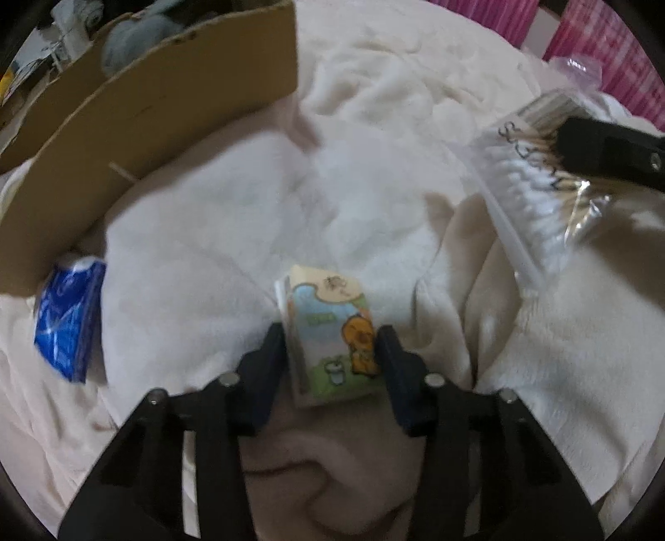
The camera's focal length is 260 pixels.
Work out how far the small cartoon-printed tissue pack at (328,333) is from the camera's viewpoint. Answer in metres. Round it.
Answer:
approx. 0.11 m
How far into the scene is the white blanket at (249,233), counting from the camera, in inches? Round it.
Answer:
approx. 5 in
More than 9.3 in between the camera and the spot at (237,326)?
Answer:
no
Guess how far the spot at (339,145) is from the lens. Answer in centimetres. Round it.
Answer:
approx. 16 cm
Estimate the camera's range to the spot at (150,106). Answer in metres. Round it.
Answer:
approx. 0.07 m
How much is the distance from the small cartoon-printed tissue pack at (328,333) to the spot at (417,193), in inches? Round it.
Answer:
approx. 4 in
